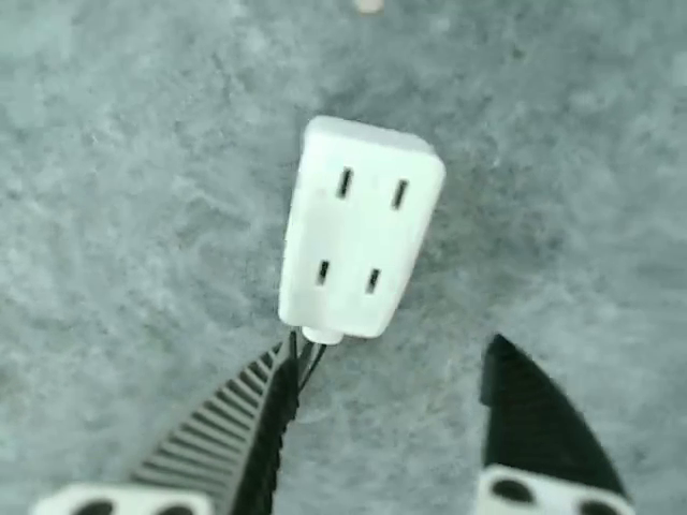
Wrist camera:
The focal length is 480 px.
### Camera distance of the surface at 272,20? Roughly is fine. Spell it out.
Four inches.

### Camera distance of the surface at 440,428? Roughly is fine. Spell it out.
Six inches.

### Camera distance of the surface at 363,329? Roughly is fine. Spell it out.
Five inches.

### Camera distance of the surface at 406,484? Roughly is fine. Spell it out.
Six inches.

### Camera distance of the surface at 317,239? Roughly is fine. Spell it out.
Four inches.

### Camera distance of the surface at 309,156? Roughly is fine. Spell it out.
Four inches.

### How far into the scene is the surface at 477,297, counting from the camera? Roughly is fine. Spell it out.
Five inches.

